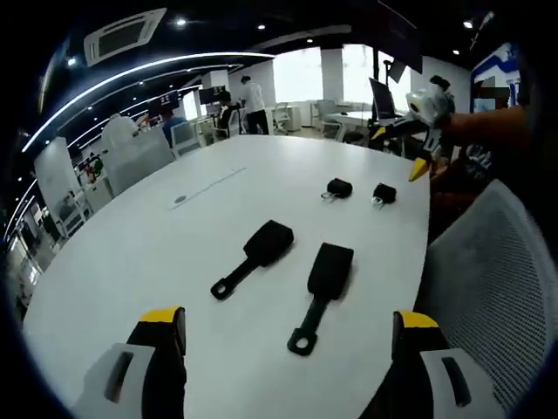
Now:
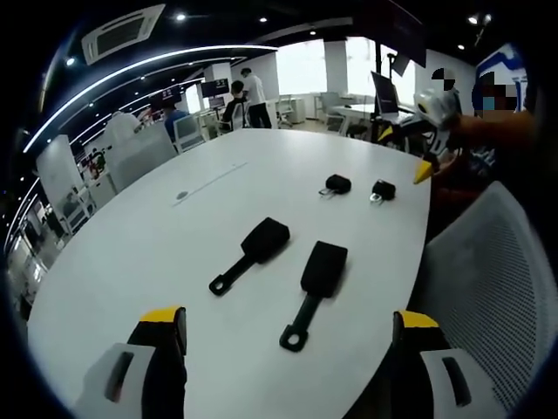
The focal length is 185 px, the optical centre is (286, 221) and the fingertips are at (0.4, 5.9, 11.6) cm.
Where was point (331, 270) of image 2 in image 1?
[337, 271]
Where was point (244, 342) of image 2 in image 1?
[248, 347]
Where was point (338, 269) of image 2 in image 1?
[345, 270]
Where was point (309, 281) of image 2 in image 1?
[316, 283]
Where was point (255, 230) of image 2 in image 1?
[258, 232]
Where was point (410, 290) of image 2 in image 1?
[416, 290]
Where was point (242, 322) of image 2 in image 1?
[246, 326]
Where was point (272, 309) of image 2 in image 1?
[276, 313]
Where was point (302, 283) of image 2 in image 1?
[309, 285]
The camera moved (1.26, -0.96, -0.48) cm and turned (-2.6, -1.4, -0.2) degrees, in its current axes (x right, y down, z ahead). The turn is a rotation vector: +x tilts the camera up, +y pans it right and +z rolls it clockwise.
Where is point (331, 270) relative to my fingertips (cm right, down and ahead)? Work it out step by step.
In image 1: (337, 271)
Lens distortion: too large to triangulate
Depth ~ 22.6 cm
Right of the camera ~ 5.6 cm
Down from the camera ~ 6.2 cm
From the fingertips = (right, down, depth) - fingertips = (5.6, 6.2, 22.6) - (0.4, 5.9, 11.6) = (5.2, 0.3, 11.0) cm
If I closed now, would that point be between the fingertips? no
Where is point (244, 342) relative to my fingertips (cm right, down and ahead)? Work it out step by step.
In image 1: (248, 347)
Lens distortion: too large to triangulate
Depth ~ 19.0 cm
Right of the camera ~ -5.3 cm
Down from the camera ~ 15.0 cm
From the fingertips = (right, down, depth) - fingertips = (-5.3, 15.0, 19.0) - (0.4, 5.9, 11.6) = (-5.7, 9.1, 7.4) cm
If I closed now, would that point be between the fingertips? no
